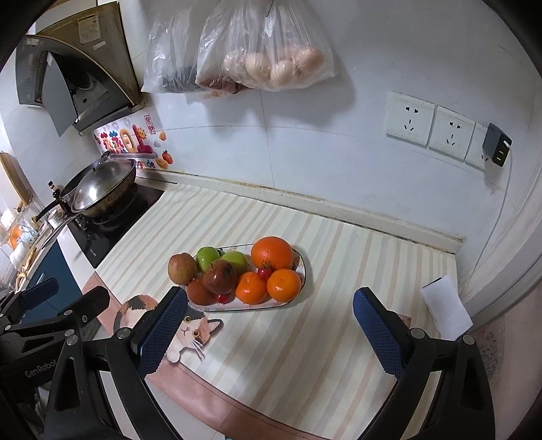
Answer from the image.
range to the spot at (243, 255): 44.3 centimetres
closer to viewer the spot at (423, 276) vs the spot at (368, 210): The spot at (423, 276)
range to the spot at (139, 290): 45.7 centimetres
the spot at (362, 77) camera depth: 27.1 centimetres
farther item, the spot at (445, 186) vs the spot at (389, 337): The spot at (445, 186)
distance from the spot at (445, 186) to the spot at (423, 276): 21.4 centimetres
